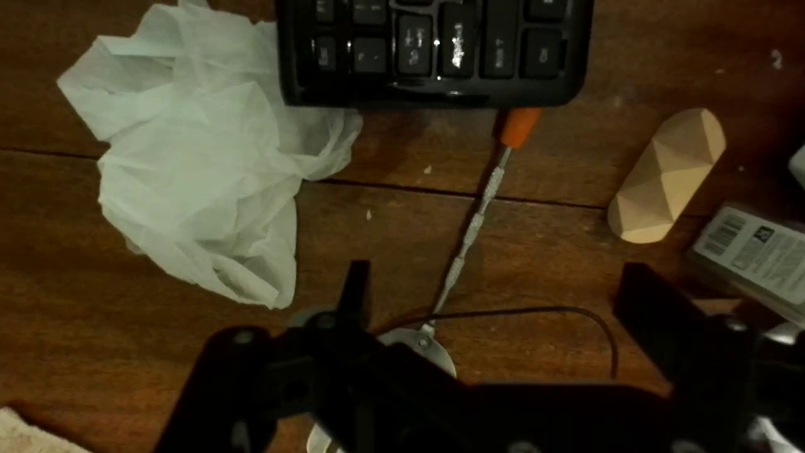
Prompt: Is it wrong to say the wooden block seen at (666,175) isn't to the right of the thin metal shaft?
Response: yes

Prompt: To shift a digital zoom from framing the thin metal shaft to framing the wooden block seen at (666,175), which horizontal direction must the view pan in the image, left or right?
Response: right

